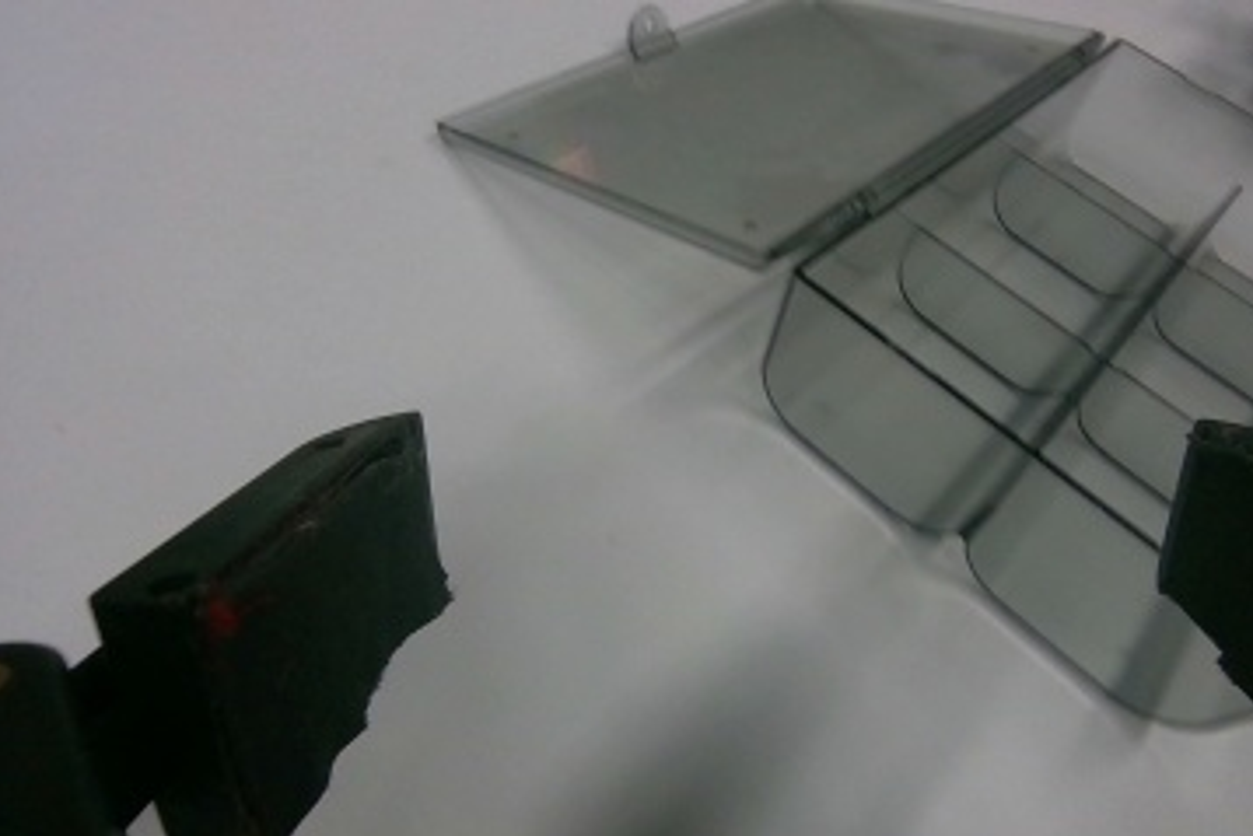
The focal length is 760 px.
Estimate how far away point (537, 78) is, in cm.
25.1
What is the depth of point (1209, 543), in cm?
8.4
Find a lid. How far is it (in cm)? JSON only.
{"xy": [761, 127], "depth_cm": 25.9}
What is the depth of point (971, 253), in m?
0.240
